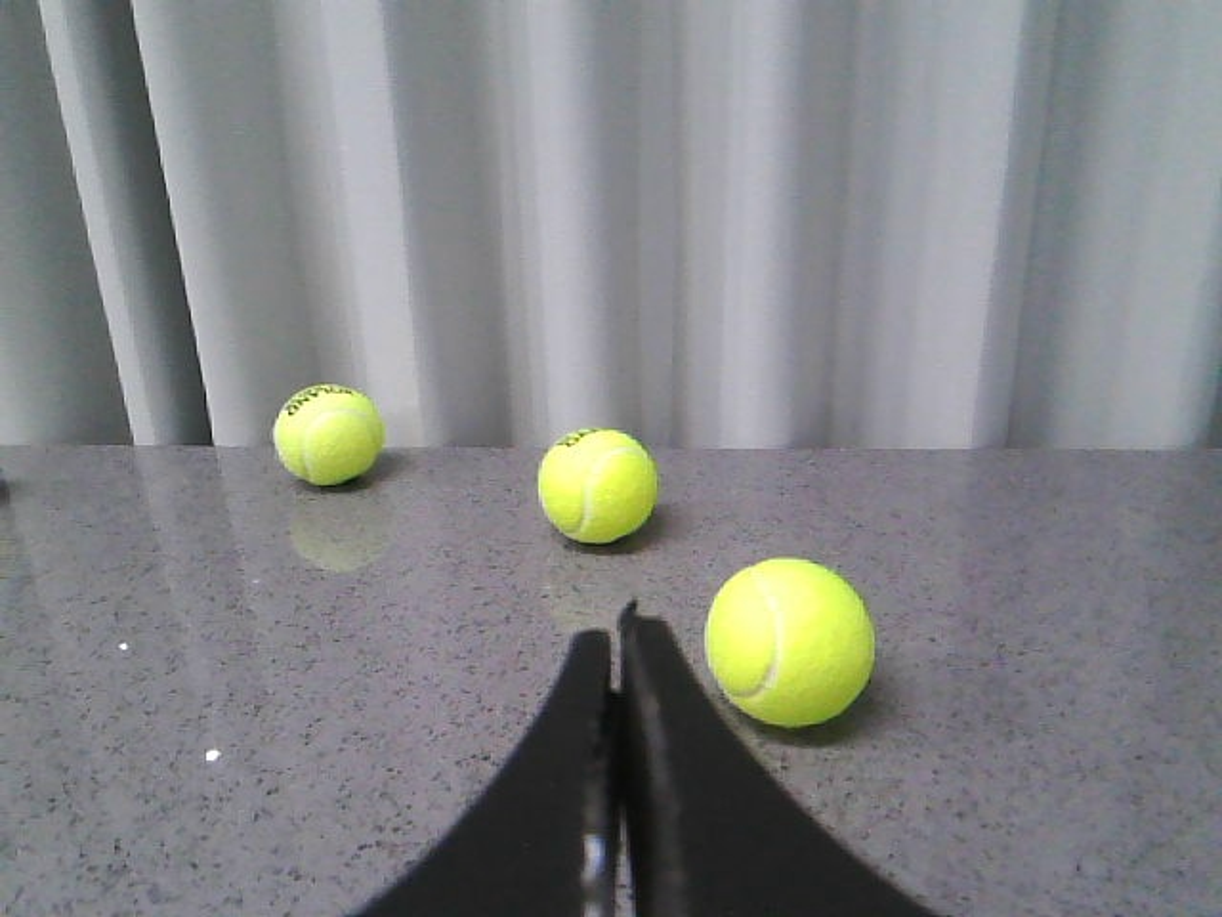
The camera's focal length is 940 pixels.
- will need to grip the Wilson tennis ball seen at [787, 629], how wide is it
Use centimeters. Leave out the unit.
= 6.6
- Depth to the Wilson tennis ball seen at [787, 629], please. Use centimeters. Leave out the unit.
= 35.9
